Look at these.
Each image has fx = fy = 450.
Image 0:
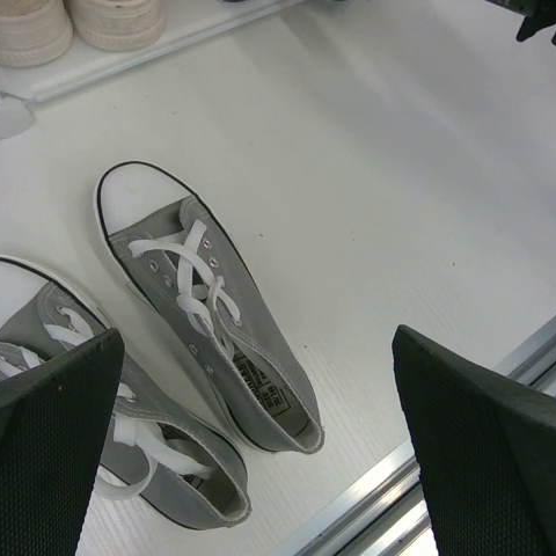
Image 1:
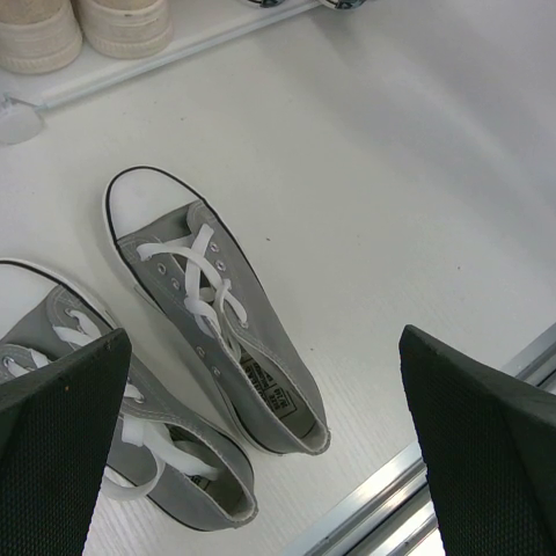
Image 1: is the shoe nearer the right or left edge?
Left
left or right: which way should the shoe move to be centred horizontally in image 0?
Right
